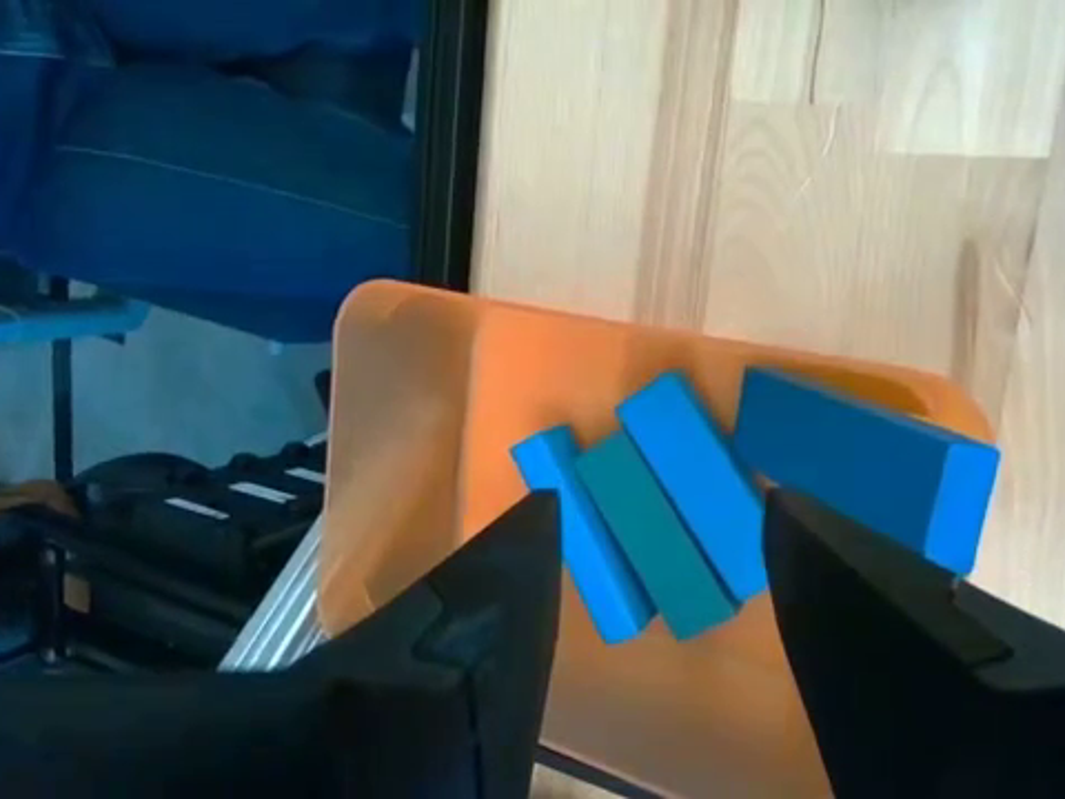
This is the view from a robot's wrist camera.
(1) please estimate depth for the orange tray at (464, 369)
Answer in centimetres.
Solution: I'd say 28 centimetres.
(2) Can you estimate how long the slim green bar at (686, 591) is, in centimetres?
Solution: It measures roughly 7 centimetres.
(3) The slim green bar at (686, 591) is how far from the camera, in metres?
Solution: Roughly 0.24 metres.
